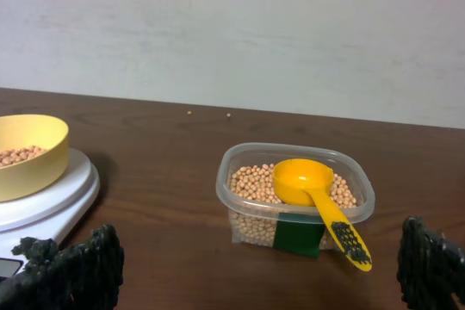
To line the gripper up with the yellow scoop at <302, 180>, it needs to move 2.0 inches to the right.
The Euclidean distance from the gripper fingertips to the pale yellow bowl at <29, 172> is 10.6 inches.
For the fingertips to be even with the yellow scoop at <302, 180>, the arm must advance 7.8 inches.
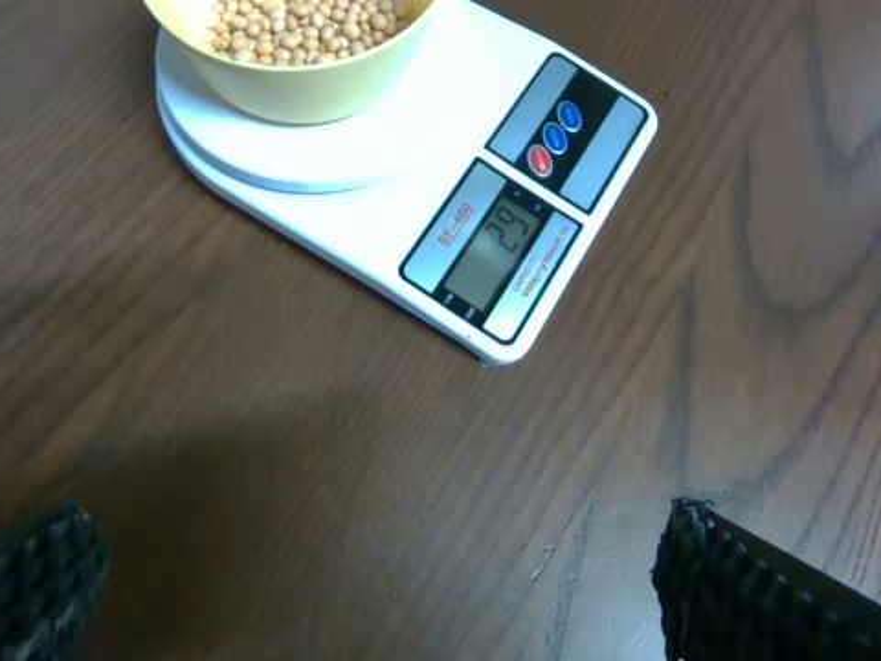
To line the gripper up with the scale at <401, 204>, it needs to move 0.3 inches to the right.
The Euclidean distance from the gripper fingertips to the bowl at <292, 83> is 6.6 inches.
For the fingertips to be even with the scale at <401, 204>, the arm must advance 7.0 inches.
